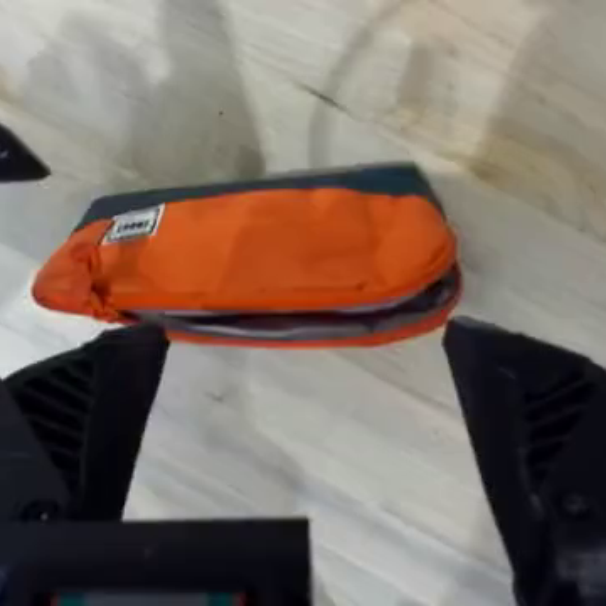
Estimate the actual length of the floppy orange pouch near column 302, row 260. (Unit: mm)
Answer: 213
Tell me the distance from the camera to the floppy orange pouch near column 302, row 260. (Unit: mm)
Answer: 275
